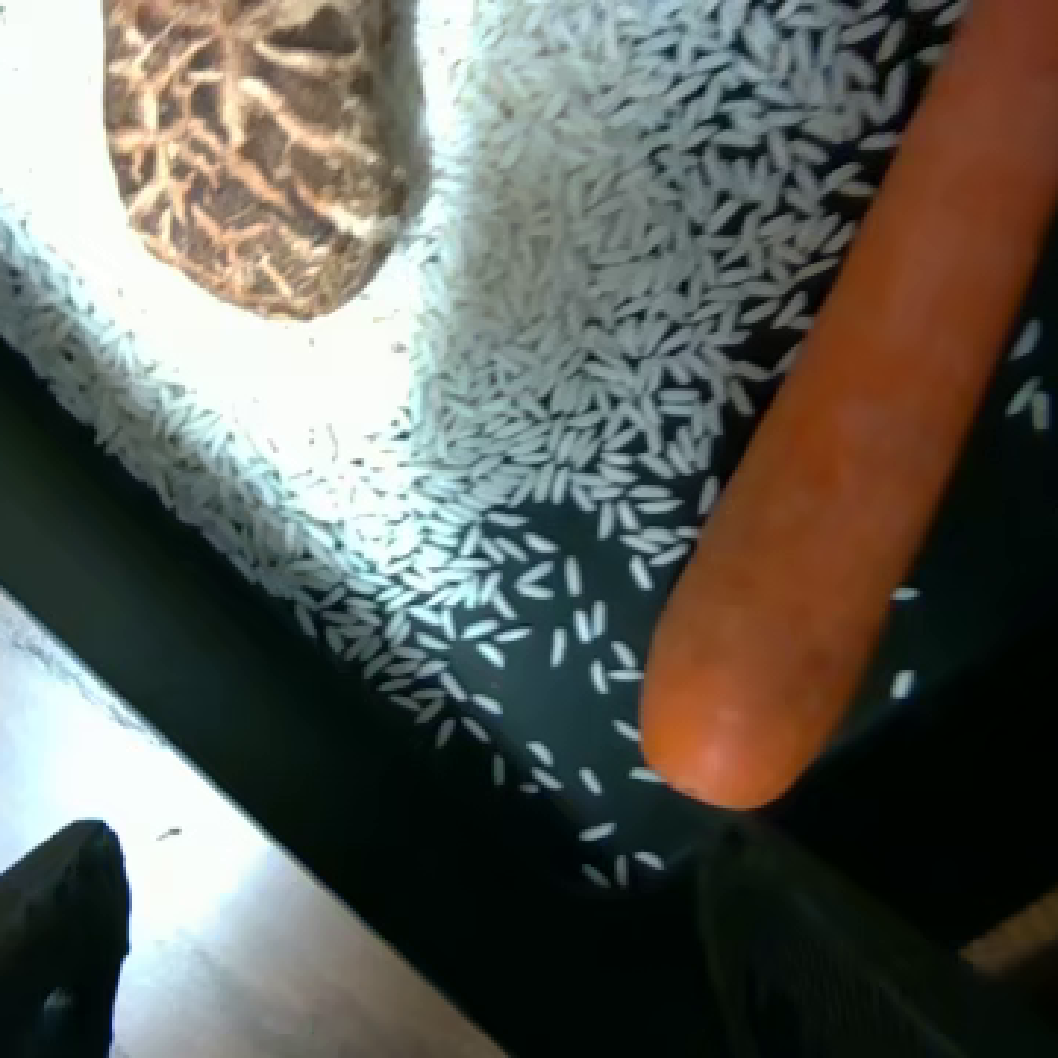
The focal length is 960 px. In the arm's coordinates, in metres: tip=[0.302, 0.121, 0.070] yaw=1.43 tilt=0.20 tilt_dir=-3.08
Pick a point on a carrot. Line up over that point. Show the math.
Carrot: pixel (771, 627)
Going straight down, the gripper lands at: (428, 606)
Error right in the picture: about 0.050 m
Error up in the picture: about 0.008 m (as if seen from straight overhead; perspective puts the point's pixel below the landing spot)
Picture right, in the arm's axes = (cos(yaw), sin(yaw)) = (cos(1.43), sin(1.43)) = (0.140, 0.990)
Picture up, in the arm's axes = (-sin(yaw), cos(yaw)) = (-0.990, 0.140)
Move = error right * picture right + error up * picture up = 0.050 * (0.140, 0.990) + 0.008 * (-0.990, 0.140) = (-0.001, 0.051) m
Goal = tip + move = (0.302, 0.121) + (-0.001, 0.051) = (0.301, 0.172) m
Length of the move = sqrt((-0.001)^2 + 0.051^2) = 0.051 m
Lined up already (within 0.02 m)? 0.051 >= 0.02, so no
